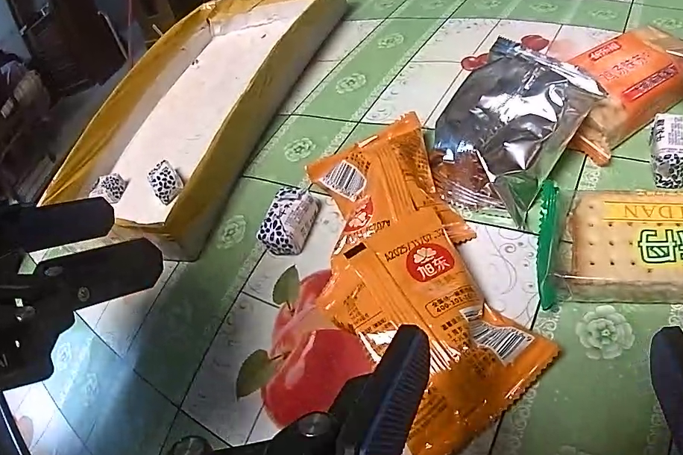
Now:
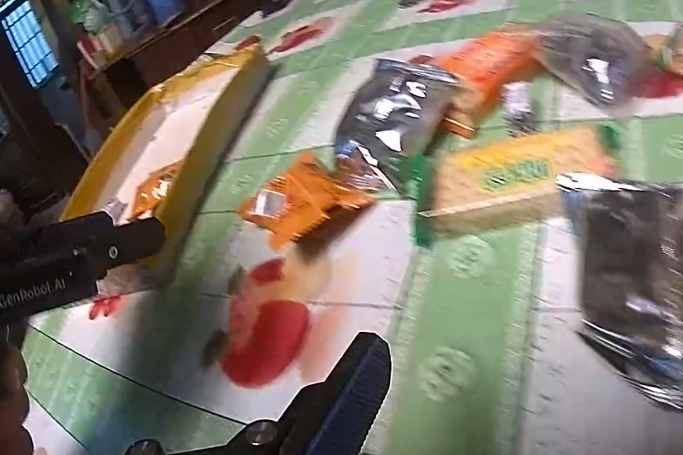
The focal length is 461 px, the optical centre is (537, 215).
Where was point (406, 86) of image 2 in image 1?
[544, 88]
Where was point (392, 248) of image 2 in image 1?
[503, 297]
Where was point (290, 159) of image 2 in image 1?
[366, 131]
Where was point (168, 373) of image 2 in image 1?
[189, 384]
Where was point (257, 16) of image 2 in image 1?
out of view
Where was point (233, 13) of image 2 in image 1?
out of view
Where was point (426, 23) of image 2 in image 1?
out of view
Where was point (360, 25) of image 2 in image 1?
out of view
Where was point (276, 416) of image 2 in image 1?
out of view
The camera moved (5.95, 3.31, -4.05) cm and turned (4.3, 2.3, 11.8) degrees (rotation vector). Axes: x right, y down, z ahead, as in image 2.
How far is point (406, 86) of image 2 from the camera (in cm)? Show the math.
Same point in image 1: (544, 88)
Lens distortion: too large to triangulate
Estimated depth ≈ 25.3 cm
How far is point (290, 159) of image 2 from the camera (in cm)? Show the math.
Same point in image 1: (366, 131)
Lens distortion: too large to triangulate
Estimated depth ≈ 29.4 cm
